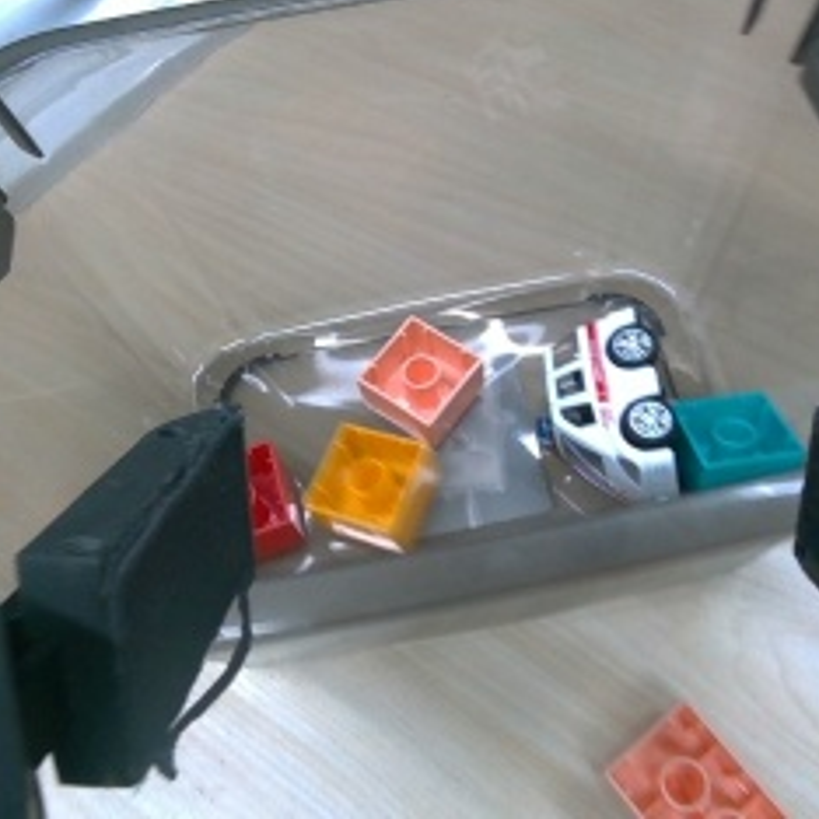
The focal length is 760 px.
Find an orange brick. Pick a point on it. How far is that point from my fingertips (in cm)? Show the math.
Where the fingertips would meet: pixel (517, 443), depth: about 11.2 cm
Orange brick: pixel (372, 484), depth: about 24.7 cm
Forward = object depth - fingertip depth = 24.7 - 11.2 = 13.5 cm
Right of the fingertips: about -3.6 cm
Down from the fingertips: about 2.1 cm
Straight-line distance = sqrt(forward^2 + right^2 + down^2) = sqrt(13.5^2 + (-3.6)^2 + 2.1^2) = 14.1 cm
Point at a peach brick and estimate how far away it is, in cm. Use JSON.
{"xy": [680, 782], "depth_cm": 20.7}
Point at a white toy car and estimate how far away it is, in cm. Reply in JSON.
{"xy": [610, 407], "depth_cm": 23.6}
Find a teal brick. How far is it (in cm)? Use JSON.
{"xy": [747, 439], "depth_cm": 24.1}
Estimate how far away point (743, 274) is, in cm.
26.0
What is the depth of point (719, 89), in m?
0.233
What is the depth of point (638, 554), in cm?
12.8
